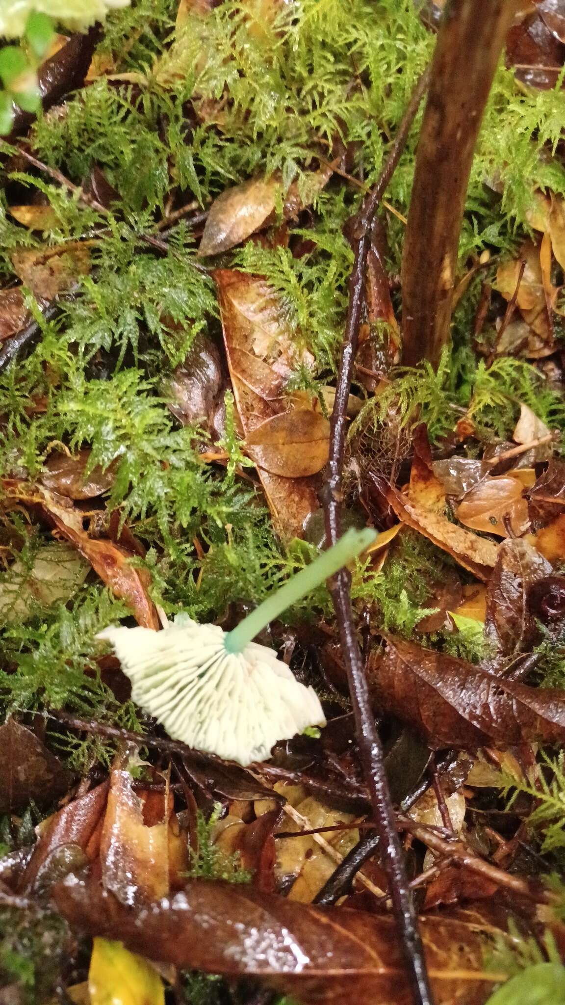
pixel 505,629 observed depth ... 0.17 m
the greenish-blue stem near 299,587 z distance from camera ... 0.12 m
point-to-point distance the greenish-blue stem near 299,587–pixel 534,112 ... 0.14 m
the mushroom near 228,673 depth from viewpoint ... 0.14 m
foreground pick, pixel 303,810 vs pixel 534,112 ... pixel 303,810
